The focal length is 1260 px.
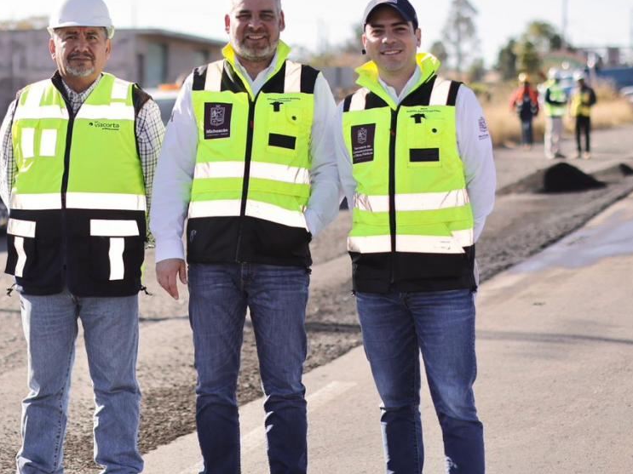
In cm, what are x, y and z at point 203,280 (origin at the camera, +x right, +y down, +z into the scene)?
(-44, 17, 485)

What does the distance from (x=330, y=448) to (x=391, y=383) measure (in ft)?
4.65

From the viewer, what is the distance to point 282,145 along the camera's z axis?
15.7 feet

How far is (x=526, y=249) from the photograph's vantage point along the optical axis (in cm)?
1382

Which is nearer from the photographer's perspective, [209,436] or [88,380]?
[209,436]

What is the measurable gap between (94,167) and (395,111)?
121 centimetres

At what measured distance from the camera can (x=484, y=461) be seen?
15.6 ft

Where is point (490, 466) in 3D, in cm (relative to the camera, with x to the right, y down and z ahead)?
(79, 104, 575)

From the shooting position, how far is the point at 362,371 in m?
7.92

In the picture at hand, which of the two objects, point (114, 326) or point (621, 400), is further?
point (621, 400)

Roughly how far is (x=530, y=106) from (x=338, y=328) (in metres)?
22.4

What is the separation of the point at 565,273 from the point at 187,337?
4.42 metres

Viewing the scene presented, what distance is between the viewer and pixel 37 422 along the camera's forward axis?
199 inches

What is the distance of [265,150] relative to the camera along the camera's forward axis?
15.7 ft

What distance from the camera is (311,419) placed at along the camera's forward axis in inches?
264

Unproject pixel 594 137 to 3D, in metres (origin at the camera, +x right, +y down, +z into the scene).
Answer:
(8.14, -2.92, 37.02)

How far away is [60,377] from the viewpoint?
5103 mm

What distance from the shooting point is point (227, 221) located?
15.7 feet

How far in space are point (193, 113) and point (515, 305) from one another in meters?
6.13

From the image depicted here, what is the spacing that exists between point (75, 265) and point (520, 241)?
10.1 meters

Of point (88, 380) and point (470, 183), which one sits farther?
point (88, 380)
